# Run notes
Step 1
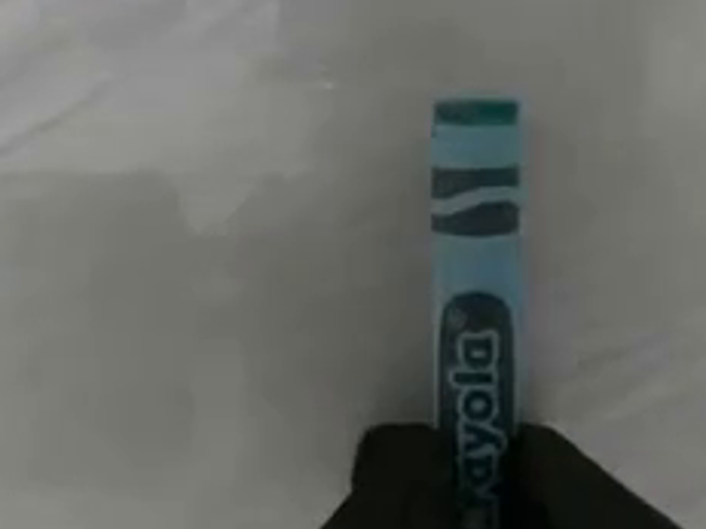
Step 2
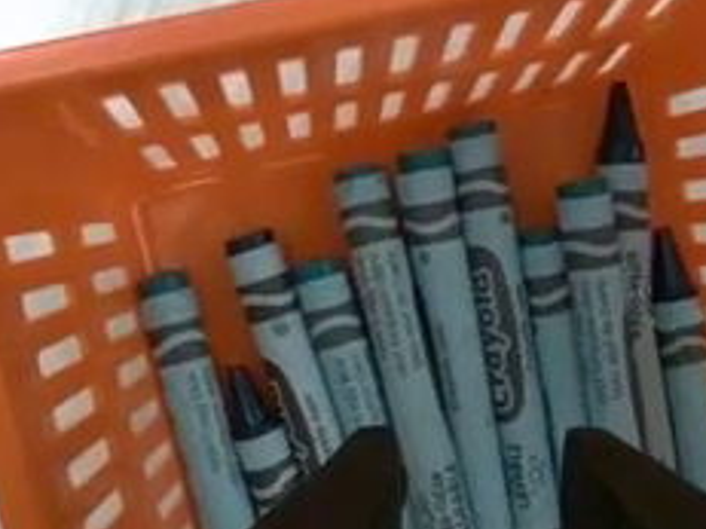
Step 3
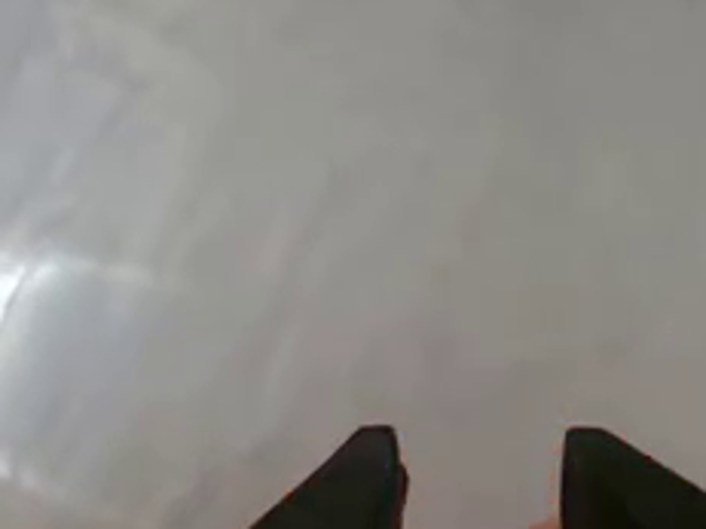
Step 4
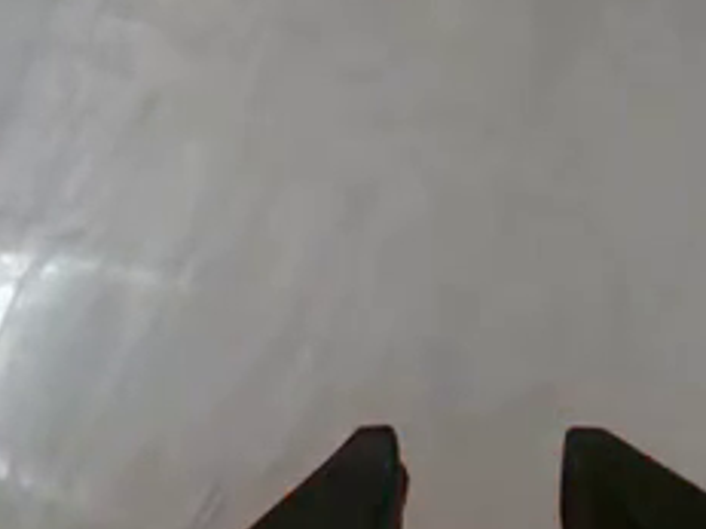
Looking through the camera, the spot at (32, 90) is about 18.9 centimeters away.
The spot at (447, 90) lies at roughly 19.9 centimeters from the camera.
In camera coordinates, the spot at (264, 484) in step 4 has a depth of 17.5 centimeters.
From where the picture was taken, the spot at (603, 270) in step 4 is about 19.3 centimeters away.
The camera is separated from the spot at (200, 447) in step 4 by 17.5 centimeters.
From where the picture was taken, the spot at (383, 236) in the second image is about 14.9 centimeters away.
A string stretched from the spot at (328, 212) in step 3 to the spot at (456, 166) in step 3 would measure 2.7 centimeters.
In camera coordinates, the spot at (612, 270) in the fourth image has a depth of 19.3 centimeters.
